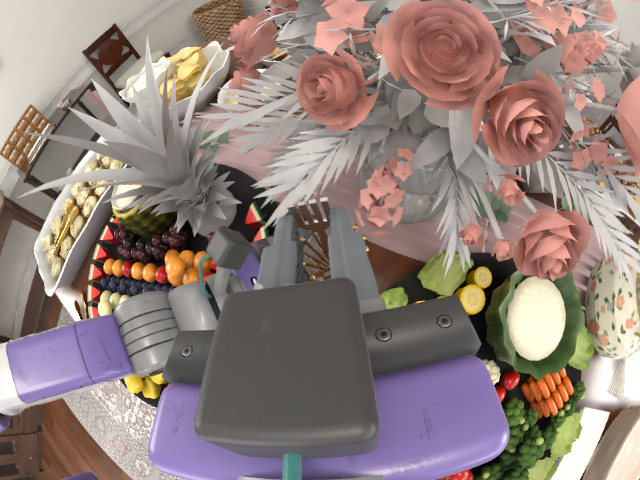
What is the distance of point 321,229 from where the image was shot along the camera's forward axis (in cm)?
18.6

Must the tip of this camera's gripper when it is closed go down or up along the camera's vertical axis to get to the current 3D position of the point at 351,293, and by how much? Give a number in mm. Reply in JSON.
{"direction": "down", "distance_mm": 17}

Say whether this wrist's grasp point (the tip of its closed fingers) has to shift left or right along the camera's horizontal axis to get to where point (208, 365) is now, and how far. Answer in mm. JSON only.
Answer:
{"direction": "left", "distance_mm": 19}

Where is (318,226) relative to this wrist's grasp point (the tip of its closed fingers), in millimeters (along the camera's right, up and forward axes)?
(1, 3, 19)

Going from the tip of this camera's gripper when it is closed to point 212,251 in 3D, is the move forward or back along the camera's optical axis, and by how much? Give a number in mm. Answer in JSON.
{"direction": "forward", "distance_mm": 24}

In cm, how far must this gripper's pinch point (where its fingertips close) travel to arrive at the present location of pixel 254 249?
12.8

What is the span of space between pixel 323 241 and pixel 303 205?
0.094 metres

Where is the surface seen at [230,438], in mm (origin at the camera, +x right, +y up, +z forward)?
(-14, -31, 31)

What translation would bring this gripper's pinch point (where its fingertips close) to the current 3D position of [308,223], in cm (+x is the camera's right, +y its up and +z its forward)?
(-0.5, 0.5, 1.0)

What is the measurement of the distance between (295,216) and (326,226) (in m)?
0.036

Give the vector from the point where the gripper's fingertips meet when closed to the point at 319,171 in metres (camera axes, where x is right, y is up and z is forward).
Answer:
(0.002, 0.043, 0.025)

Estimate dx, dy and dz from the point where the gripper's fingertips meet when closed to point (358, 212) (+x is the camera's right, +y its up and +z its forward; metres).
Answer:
(0.041, 0.021, 0.098)

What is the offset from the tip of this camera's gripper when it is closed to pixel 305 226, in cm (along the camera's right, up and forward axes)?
(-0.7, 0.3, 1.4)

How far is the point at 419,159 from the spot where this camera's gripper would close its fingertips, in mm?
99

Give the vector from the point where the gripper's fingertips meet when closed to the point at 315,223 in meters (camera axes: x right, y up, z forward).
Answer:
(0.000, 0.005, 0.011)

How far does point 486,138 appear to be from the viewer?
0.096 metres

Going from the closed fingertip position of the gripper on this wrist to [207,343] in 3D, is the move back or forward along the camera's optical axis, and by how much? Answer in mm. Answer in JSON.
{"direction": "back", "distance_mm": 86}

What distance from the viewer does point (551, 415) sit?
0.733 ft

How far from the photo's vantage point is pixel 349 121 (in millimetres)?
155
